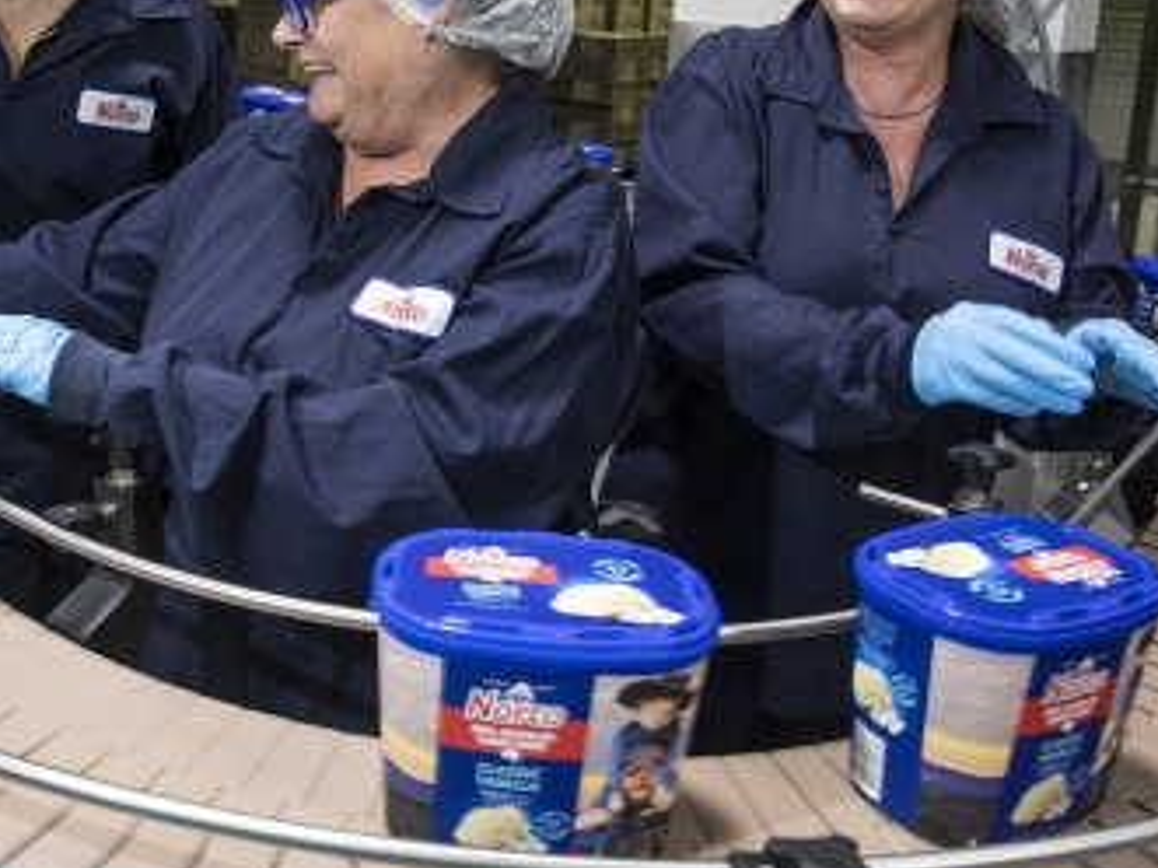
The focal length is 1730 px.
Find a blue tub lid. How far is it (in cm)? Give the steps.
Pixel: (544, 600)
Edge pixels: (372, 582), (718, 617)
Size in the image = √((718 − 372)² + (617 − 582)²) = 348 px
Actual size ≈ 20.1 cm
Depth = focal length × actual size ÷ size in the image = 1730 × 20.1 ÷ 348 = 99.9 cm
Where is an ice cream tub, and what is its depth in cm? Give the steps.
Pixel: (537, 687)
Edge pixels: (379, 631), (683, 743)
Size in the image = √((683 − 379)² + (743 − 631)²) = 324 px
Actual size ≈ 18.2 cm
Depth = focal length × actual size ÷ size in the image = 1730 × 18.2 ÷ 324 = 97.2 cm
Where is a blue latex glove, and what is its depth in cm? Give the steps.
Pixel: (998, 362)
Edge pixels: (914, 348), (1089, 379)
Size in the image = √((1089 − 914)² + (379 − 348)²) = 178 px
Actual size ≈ 14.2 cm
Depth = focal length × actual size ÷ size in the image = 1730 × 14.2 ÷ 178 = 138.0 cm
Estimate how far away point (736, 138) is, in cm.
167.1
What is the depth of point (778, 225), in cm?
165.5
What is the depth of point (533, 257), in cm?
135.2
